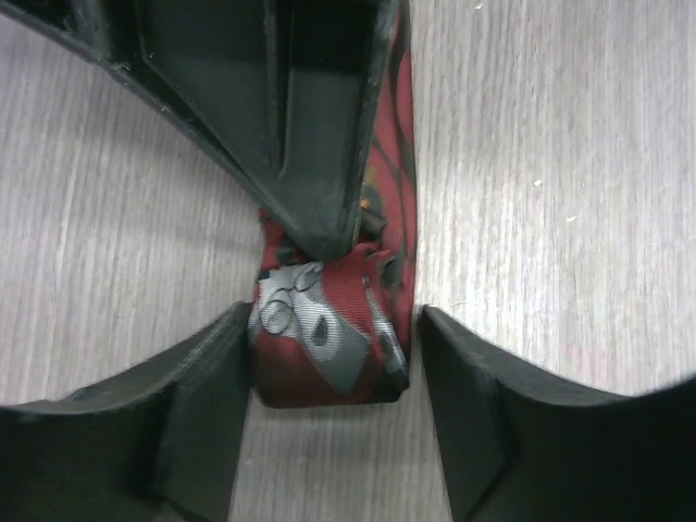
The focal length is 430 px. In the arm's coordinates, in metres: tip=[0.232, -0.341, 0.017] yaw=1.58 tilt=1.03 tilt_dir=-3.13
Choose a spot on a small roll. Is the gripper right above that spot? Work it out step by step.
Small roll: at (327, 338)
Where the gripper would land: (339, 315)
Error right in the image ≈ -0.003 m
Error up in the image ≈ -0.007 m
Image right, in the arm's axes = (cos(yaw), sin(yaw)) = (cos(1.58), sin(1.58)) = (-0.009, 1.000)
Image up, in the arm's axes = (-sin(yaw), cos(yaw)) = (-1.000, -0.009)
Move = error right × image right + error up × image up = -0.003 × (-0.009, 1.000) + (-0.007) × (-1.000, -0.009) = (0.007, -0.003) m
Goal = tip + move = (0.232, -0.341) + (0.007, -0.003) = (0.239, -0.344) m
Length of the move = √(0.007² + (-0.003)²) = 0.008 m
Lined up (within 0.02 m)? 0.008 < 0.02, so yes
